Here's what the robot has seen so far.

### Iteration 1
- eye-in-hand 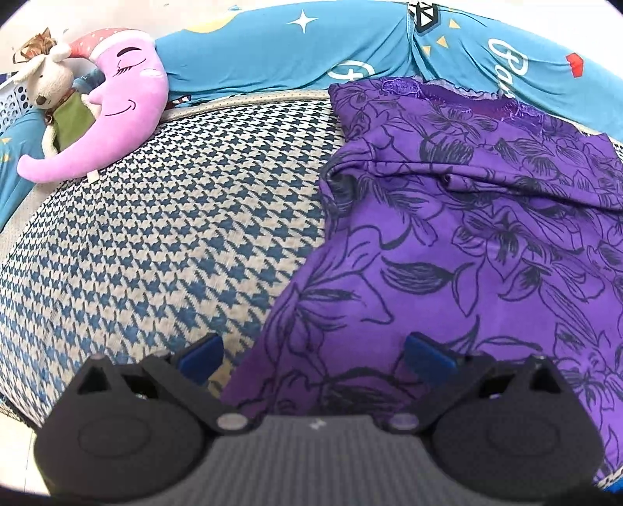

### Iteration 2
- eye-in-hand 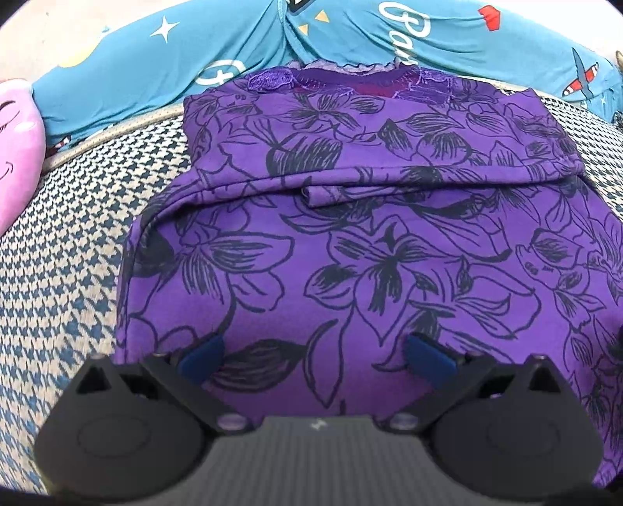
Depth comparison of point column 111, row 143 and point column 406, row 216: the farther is point column 111, row 143.
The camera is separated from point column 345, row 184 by 0.199 m.
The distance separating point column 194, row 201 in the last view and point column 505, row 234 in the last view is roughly 0.233 m.
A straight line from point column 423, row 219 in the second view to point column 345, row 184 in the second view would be 0.061 m long.
